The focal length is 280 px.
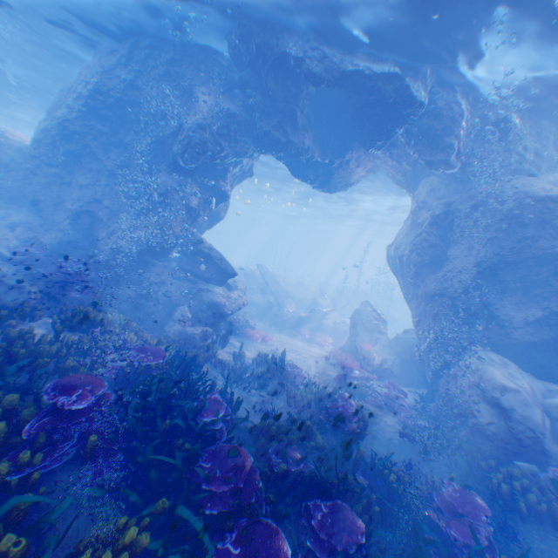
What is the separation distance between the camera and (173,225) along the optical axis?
12531 millimetres

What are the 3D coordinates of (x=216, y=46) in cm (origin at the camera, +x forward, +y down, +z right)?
(1104, -919, -247)

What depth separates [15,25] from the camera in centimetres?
1244

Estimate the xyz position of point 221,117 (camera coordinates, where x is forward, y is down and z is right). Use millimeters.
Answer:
(11406, -6612, -2335)

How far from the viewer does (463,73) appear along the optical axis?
9.77 metres

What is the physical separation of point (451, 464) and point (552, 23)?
12769 mm

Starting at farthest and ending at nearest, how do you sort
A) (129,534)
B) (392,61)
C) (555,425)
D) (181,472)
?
1. (392,61)
2. (555,425)
3. (181,472)
4. (129,534)

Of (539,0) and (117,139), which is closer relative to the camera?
(539,0)

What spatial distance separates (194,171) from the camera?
1291cm

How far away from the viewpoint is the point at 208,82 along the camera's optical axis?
1149 centimetres

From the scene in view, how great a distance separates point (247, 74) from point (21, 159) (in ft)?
38.6

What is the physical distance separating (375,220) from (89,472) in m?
40.7

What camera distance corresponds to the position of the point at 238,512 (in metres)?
4.60

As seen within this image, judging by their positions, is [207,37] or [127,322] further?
[207,37]

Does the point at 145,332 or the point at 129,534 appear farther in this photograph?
the point at 145,332

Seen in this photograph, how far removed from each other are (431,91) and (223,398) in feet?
42.7

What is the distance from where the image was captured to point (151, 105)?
39.5ft

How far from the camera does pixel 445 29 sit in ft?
27.0

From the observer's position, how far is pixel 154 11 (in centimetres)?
993

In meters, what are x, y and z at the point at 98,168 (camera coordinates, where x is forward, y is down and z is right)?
(13.01, -5.14, -8.39)

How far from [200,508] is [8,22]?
2001 centimetres

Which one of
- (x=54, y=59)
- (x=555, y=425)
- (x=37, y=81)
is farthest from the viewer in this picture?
(x=37, y=81)

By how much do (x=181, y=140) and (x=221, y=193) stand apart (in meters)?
3.39
